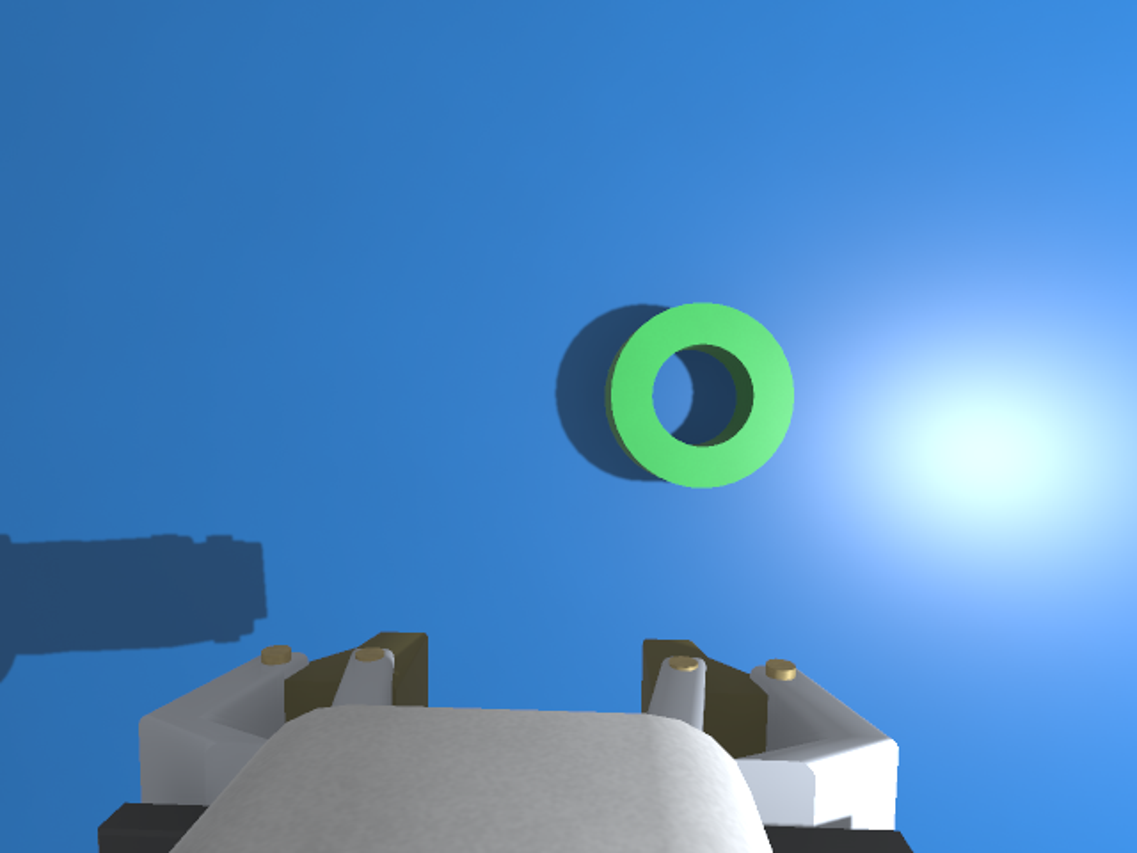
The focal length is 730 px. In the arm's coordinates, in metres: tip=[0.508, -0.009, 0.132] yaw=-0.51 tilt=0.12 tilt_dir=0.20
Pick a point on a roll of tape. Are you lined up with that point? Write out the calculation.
Roll of tape: pixel (748, 374)
Going straight down, the gripper lands at: (531, 568)
Offset right in the picture ≈ 0.067 m
Offset up in the picture ≈ 0.065 m
Picture right, in the arm's axes = (cos(yaw), sin(yaw)) = (cos(-0.51), sin(-0.51)) = (0.873, -0.488)
Picture up, in the arm's axes = (-sin(yaw), cos(yaw)) = (0.488, 0.873)
Move = offset right × picture right + offset up × picture up = 0.067 × (0.873, -0.488) + 0.065 × (0.488, 0.873) = (0.090, 0.024) m
Target = tip + move = (0.508, -0.009) + (0.090, 0.024) = (0.598, 0.015) m
Distance to move = √(0.090² + 0.024²) = 0.093 m
Lined up (within 0.02 m)? 0.093 ≥ 0.02, so no
